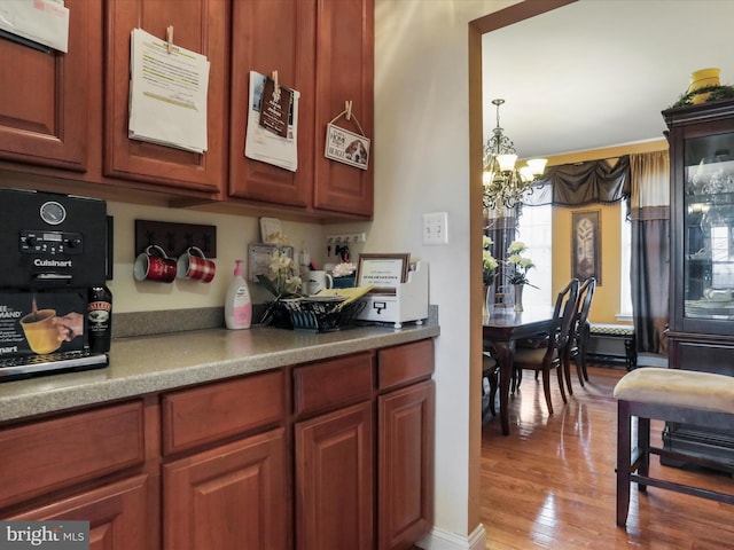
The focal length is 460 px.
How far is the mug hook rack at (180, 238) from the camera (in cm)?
159.8
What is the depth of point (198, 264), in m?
1.609
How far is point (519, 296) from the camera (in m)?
4.000
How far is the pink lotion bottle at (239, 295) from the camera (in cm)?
167.4
